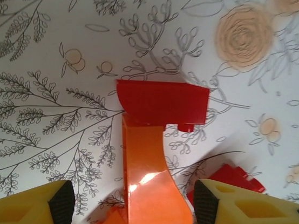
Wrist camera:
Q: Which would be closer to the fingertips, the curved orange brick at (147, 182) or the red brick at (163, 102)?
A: The curved orange brick.
